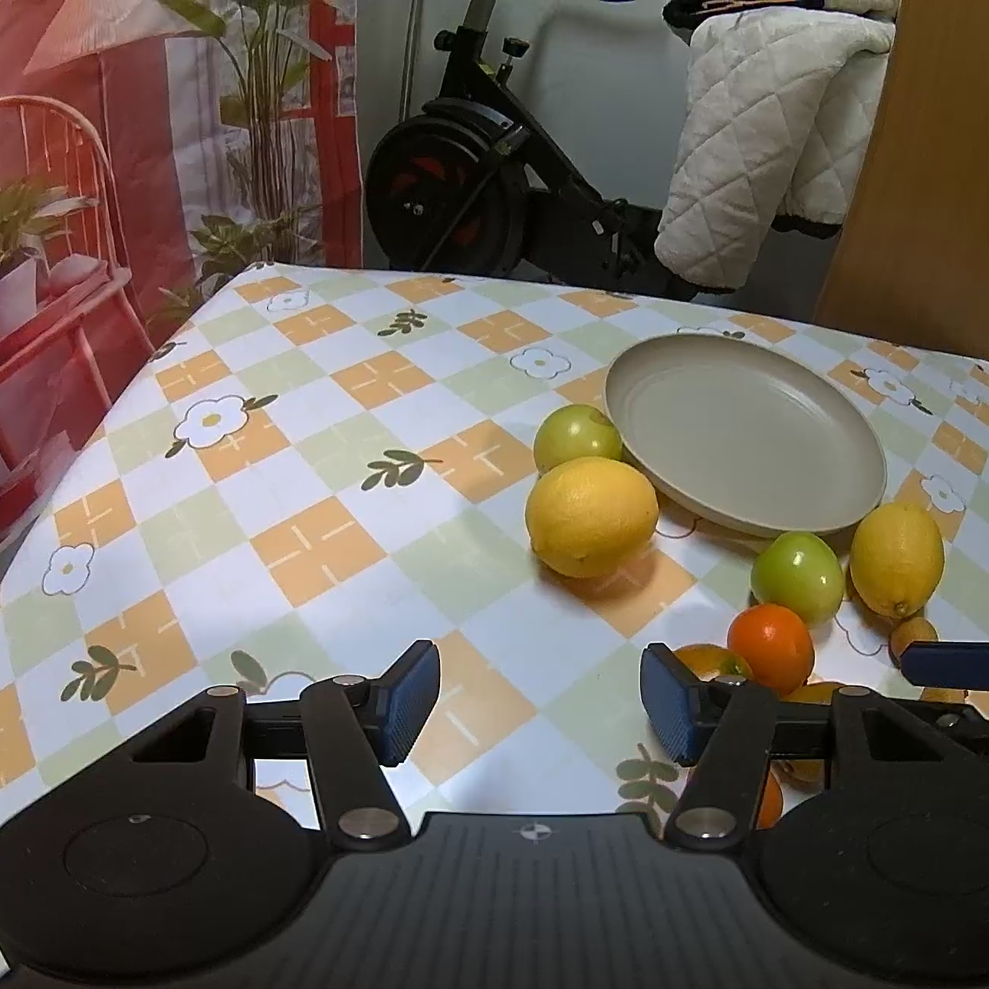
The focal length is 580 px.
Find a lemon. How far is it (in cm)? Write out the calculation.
Pixel: (589, 517)
Opposite edges: (528, 532), (656, 499)
Apparent size = sqrt((656 - 528)**2 + (532 - 499)**2) = 132 px
Physical size ~ 6.3 cm
Distance = focal length * physical size / apparent size = 580 * 6.3 / 132 = 27.7 cm
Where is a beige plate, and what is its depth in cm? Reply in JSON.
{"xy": [731, 427], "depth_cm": 37.1}
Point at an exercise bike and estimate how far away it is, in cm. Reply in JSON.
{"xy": [454, 202], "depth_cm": 115.2}
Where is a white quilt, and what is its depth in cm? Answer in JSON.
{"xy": [781, 84], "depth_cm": 57.8}
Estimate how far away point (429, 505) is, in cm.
31.1
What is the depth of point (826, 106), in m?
0.60
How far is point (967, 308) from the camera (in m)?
0.55
